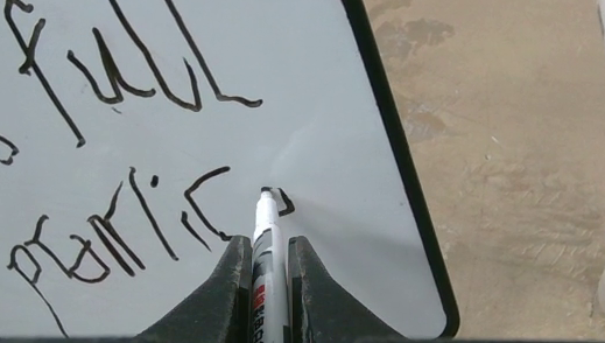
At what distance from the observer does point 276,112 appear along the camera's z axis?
0.18 meters

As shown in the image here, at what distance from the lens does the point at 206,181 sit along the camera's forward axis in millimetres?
203

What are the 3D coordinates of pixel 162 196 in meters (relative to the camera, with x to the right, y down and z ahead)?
(-0.059, 0.011, 0.210)

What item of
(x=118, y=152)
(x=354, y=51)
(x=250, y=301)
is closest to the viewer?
(x=250, y=301)

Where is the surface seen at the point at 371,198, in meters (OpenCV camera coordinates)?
(0.026, 0.011, 0.196)

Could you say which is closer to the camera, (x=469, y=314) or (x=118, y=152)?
(x=118, y=152)

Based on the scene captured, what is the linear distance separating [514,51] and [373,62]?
20.6 cm

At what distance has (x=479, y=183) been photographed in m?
0.29

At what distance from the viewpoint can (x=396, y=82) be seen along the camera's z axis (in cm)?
36.1

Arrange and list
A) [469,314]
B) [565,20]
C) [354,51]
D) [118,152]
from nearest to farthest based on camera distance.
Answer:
[354,51]
[118,152]
[469,314]
[565,20]

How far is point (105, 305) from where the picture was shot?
249 millimetres

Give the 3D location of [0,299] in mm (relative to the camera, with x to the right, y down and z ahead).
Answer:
(-161, 68, 259)

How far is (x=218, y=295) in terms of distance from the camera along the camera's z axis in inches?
4.48

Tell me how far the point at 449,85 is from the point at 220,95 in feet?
0.67

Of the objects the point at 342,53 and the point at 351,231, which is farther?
the point at 351,231

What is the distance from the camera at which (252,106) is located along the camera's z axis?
0.18m

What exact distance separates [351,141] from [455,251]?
126 mm

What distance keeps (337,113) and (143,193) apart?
8.9 centimetres

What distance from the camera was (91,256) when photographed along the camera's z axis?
234 mm

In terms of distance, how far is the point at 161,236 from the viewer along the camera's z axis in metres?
0.22

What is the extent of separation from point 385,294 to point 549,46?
0.21 metres

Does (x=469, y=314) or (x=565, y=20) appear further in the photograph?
(x=565, y=20)
